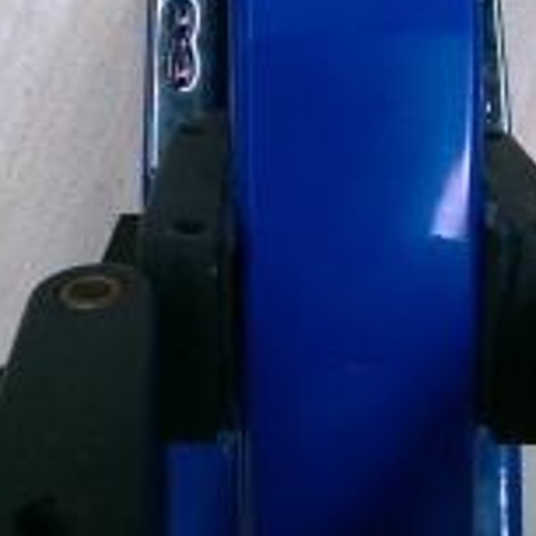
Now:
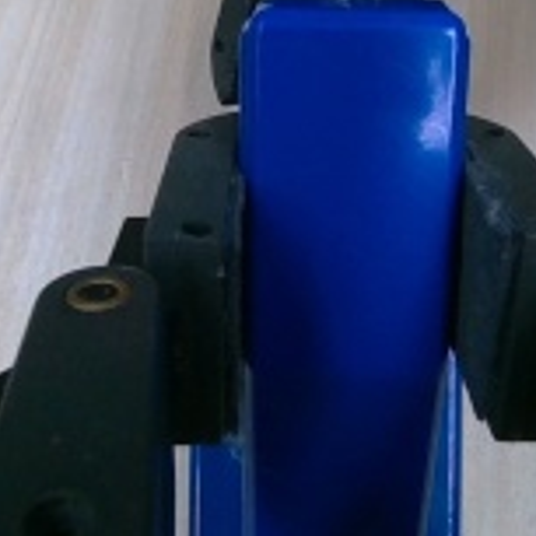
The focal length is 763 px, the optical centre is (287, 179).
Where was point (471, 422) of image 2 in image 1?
hidden
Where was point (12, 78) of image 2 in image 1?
out of view
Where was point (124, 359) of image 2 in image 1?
on the gripper
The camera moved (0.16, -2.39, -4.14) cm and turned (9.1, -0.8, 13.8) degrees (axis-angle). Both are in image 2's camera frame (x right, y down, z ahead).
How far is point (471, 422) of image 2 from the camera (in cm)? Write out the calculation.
Same point in image 1: hidden, so can't triangulate
Depth ~ 16.2 cm
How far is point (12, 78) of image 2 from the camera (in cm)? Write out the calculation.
Same point in image 1: out of view, so can't triangulate
Depth ~ 19.9 cm
